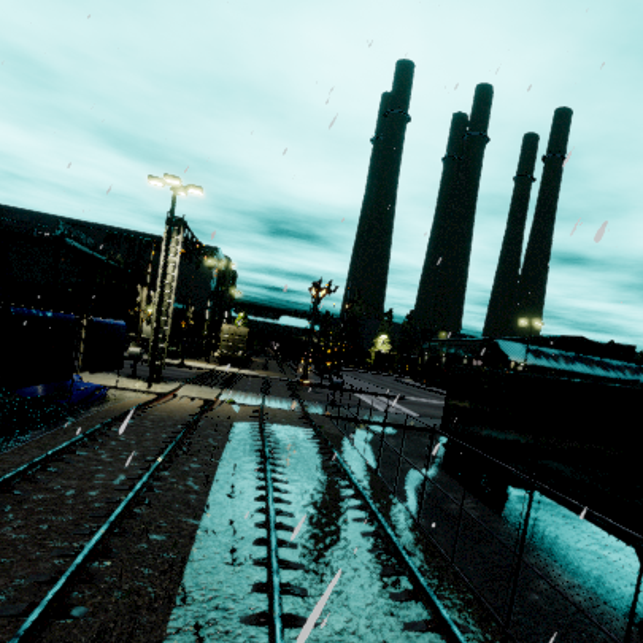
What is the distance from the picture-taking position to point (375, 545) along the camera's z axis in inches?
330

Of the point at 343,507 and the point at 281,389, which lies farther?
the point at 281,389

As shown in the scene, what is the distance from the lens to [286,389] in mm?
38136

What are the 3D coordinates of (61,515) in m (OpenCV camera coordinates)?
(-4.08, 3.11, 8.15)

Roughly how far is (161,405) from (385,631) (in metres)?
16.7

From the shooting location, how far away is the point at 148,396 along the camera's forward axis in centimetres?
2403

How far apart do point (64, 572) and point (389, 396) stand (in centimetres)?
4205

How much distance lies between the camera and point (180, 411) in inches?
780

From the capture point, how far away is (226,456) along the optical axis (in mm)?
13984

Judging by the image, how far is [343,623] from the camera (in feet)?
18.8

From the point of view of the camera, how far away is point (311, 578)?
685 centimetres

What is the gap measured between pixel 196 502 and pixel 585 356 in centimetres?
6498

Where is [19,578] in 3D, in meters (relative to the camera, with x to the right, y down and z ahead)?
(-3.54, 3.08, 6.05)

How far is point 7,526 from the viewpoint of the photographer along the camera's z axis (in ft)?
24.6

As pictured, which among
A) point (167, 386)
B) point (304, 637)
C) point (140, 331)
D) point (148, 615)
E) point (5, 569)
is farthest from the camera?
point (140, 331)

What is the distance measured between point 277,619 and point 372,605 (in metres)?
1.60

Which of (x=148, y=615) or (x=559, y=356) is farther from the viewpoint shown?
(x=559, y=356)

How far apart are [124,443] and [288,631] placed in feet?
30.5

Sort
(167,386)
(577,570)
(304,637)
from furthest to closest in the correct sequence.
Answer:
1. (167,386)
2. (577,570)
3. (304,637)

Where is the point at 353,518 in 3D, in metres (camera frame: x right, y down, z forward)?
(0.64, 3.97, 9.69)

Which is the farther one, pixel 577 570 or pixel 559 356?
pixel 559 356

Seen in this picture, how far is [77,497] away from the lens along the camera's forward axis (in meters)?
9.03

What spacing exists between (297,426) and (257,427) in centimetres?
240
